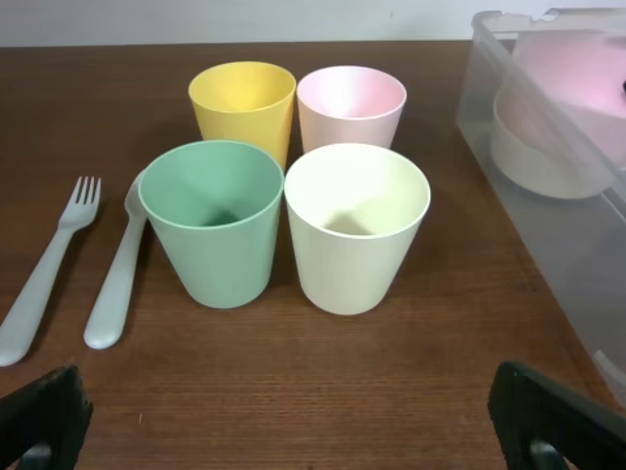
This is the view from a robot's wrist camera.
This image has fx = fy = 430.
(1) If you covered the left half of this photo with your hand, would most of the teal cup at [211, 183] still be visible?
Solution: no
(2) Suppose a hand presses on the camera-view left side of the teal cup at [211, 183] and shoves it sideways; will the teal cup at [211, 183] go toward the gripper or away from the gripper?
Solution: toward the gripper
(3) Scanning the gripper right-to-left across the camera view, does it line up with the pink cup at [351, 97] after or before crossing where it is now?
Solution: before
